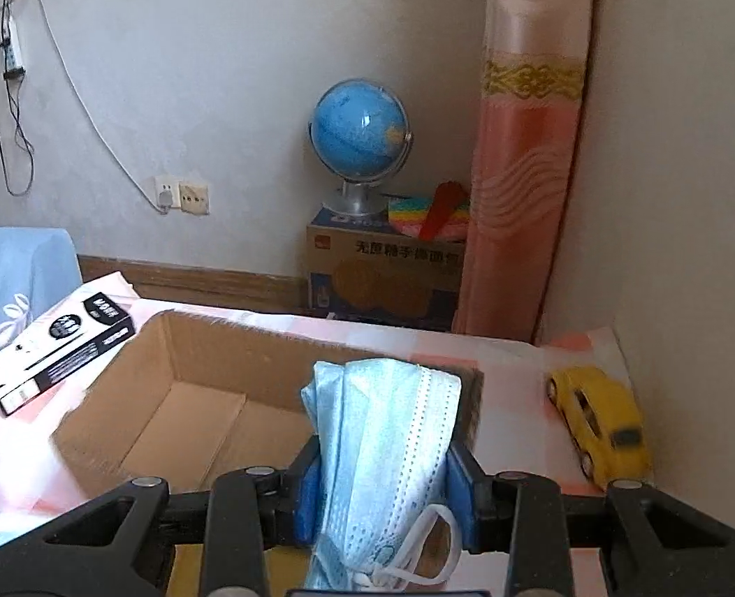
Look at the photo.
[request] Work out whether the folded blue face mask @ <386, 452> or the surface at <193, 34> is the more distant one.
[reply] the surface at <193, 34>
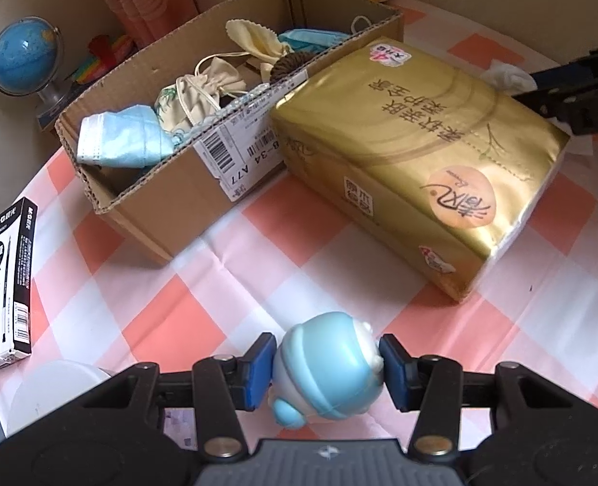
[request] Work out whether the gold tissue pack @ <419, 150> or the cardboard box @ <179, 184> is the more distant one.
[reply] the cardboard box
